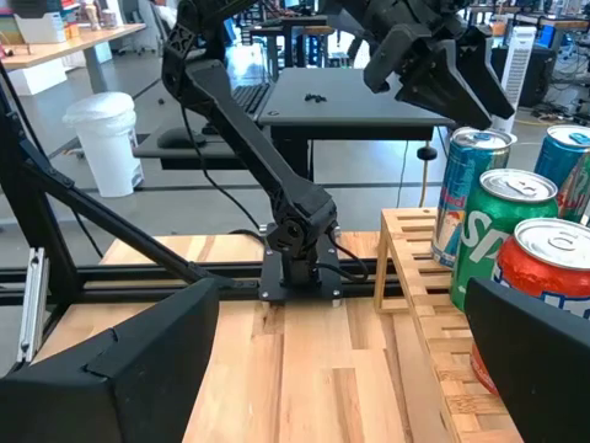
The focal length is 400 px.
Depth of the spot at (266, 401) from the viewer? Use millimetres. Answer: Depth: 467 millimetres.
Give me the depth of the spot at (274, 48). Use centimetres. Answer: About 350.5 centimetres.
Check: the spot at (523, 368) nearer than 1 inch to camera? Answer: Nope
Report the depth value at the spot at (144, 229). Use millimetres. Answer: Roughly 2316 millimetres from the viewpoint.
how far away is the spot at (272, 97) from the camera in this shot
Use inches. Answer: 41.7 inches, roughly.
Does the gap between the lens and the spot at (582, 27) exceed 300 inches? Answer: Nope
